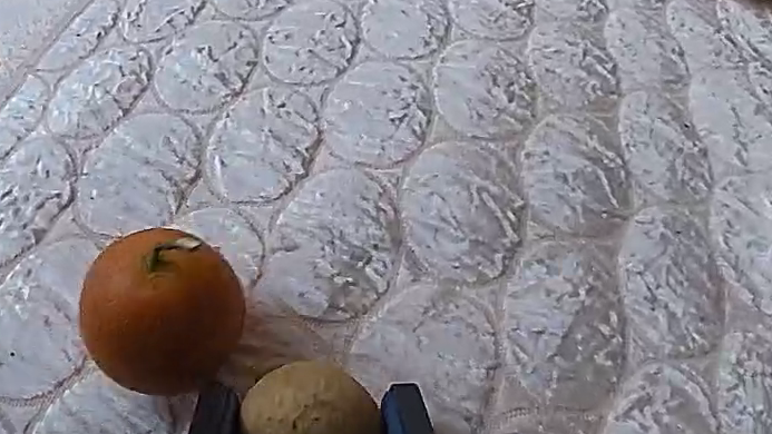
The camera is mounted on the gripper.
Q: How wide should I open the fingers to get around the orange in inches? Format: JSON
A: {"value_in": 1.3}
Q: What's the depth of the tan fruit in this frame in inches? Format: JSON
A: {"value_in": 4.2}
